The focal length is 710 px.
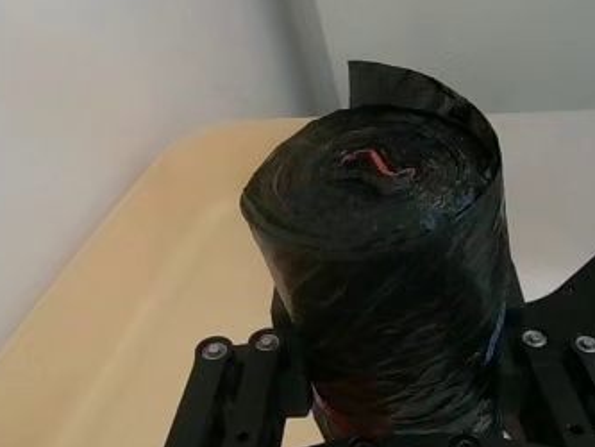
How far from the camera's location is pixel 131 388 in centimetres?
50.5

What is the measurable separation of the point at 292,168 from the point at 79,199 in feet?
1.38

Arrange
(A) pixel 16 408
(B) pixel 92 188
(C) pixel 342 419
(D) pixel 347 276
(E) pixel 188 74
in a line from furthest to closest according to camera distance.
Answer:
(E) pixel 188 74, (B) pixel 92 188, (A) pixel 16 408, (C) pixel 342 419, (D) pixel 347 276

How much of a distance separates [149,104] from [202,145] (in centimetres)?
5.7

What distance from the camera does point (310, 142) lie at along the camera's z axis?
6.18 inches

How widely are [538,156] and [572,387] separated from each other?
0.51m

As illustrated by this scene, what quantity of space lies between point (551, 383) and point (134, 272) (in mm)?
455

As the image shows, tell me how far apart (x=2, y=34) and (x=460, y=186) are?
418 mm

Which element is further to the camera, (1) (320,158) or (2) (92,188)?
(2) (92,188)

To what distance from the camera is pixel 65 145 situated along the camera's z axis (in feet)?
1.73

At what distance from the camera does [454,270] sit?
14.2 cm

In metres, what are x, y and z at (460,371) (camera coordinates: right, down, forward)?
(0.037, 0.033, 0.156)

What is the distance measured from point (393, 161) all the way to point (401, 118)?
0.042 ft

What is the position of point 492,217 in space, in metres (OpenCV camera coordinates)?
(0.041, -0.001, 0.144)

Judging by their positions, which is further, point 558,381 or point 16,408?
point 16,408

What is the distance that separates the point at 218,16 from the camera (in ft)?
2.46

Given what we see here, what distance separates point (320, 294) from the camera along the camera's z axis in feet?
0.48

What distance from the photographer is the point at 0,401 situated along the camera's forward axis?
1.468 feet

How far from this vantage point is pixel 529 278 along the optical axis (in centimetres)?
50.6

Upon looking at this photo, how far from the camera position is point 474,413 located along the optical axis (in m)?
0.16

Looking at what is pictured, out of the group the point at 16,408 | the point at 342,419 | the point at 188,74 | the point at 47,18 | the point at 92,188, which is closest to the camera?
the point at 342,419

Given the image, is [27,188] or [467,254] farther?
[27,188]

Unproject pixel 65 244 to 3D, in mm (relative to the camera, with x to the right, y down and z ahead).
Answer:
(-165, 15, 525)
